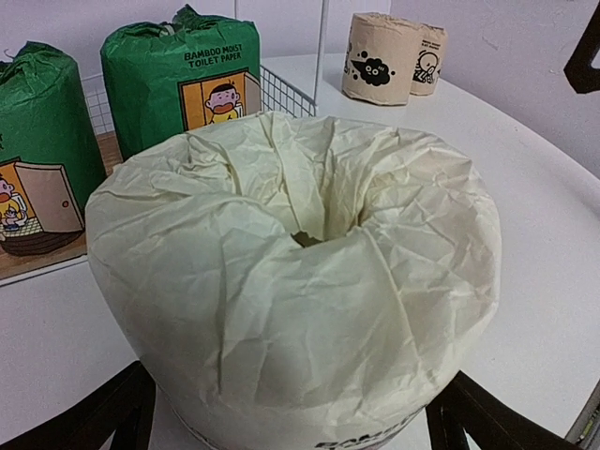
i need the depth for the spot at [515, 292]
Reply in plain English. Somewhere near 0.193 m.
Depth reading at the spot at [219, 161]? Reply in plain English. Close to 0.094 m.
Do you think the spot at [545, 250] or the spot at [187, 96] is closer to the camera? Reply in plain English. The spot at [187, 96] is closest.
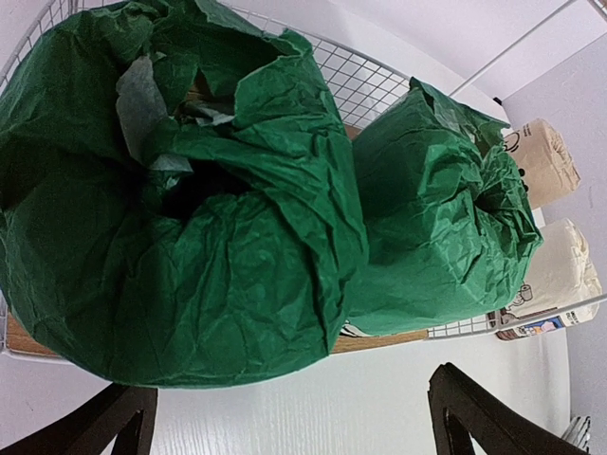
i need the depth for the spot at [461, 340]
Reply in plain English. Somewhere near 0.278 m.
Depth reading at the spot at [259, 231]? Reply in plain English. Close to 0.064 m.
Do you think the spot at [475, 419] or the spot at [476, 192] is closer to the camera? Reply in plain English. The spot at [475, 419] is closest.
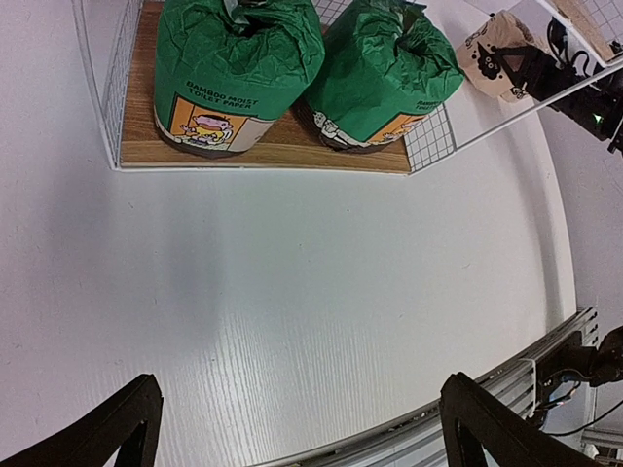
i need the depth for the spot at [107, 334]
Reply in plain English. Somewhere near 0.216 m.
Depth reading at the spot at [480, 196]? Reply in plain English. Close to 0.414 m.
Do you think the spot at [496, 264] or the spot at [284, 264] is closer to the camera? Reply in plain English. The spot at [284, 264] is closest.
